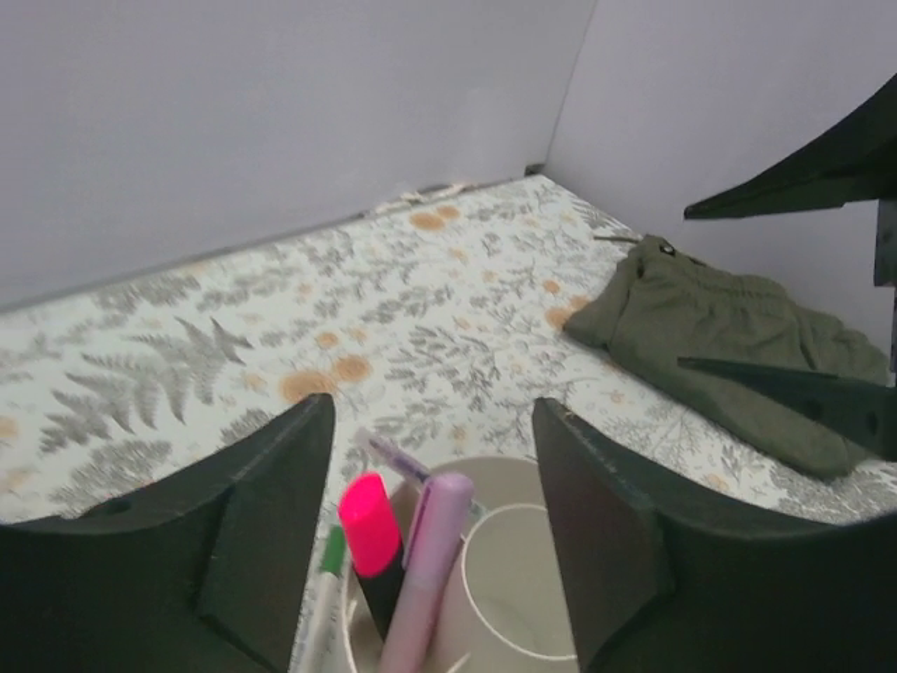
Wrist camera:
Measure the gap from the fingertips to the marker near (443,505). Use centimetres.
Roughly 9.2 centimeters
